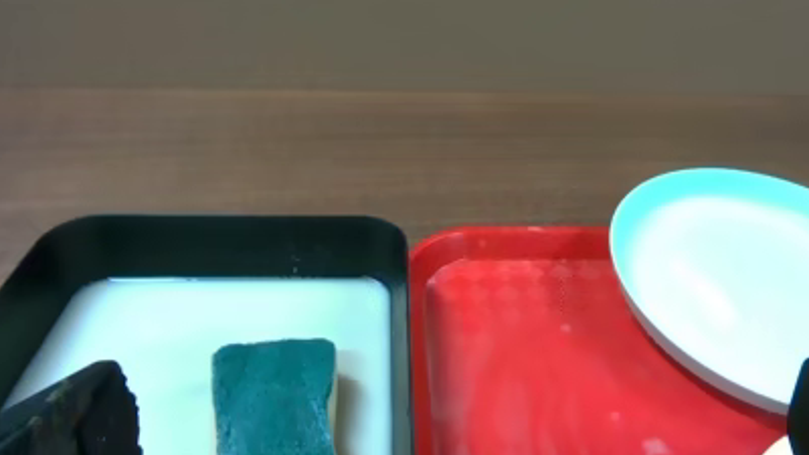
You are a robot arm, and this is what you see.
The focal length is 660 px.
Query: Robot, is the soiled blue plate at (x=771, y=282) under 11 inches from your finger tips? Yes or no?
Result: no
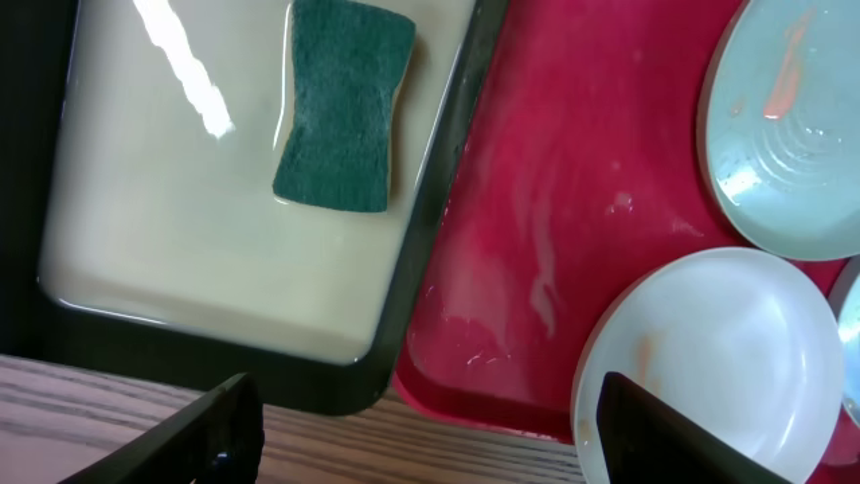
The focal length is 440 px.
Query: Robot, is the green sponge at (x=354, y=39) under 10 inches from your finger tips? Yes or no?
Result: yes
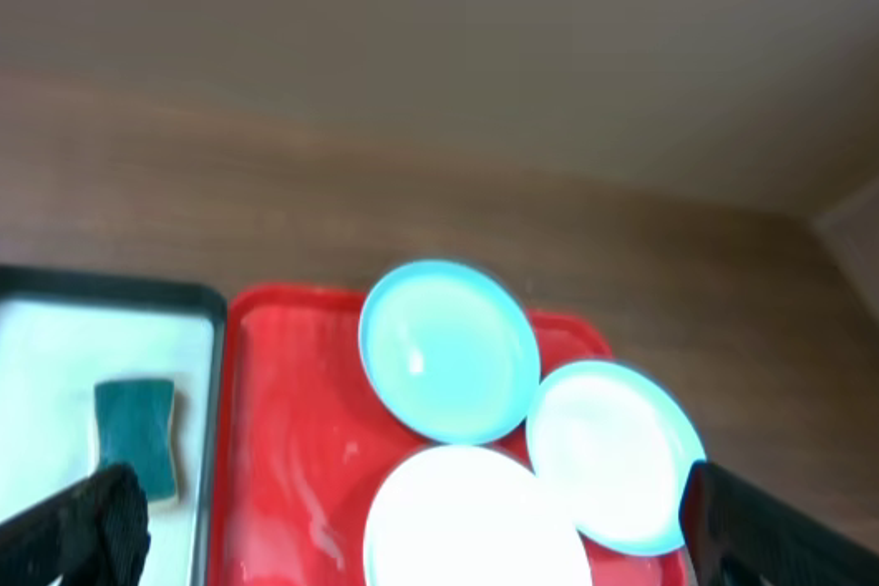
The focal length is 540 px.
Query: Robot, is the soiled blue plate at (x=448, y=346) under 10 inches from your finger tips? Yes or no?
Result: no
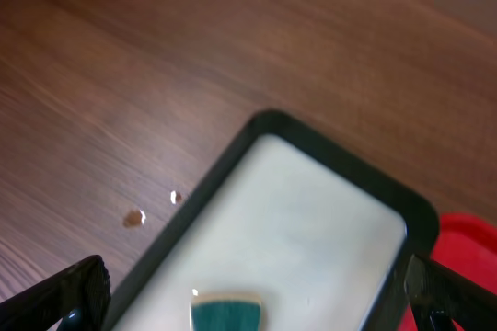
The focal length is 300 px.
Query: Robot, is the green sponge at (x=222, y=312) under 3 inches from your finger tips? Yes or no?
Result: no
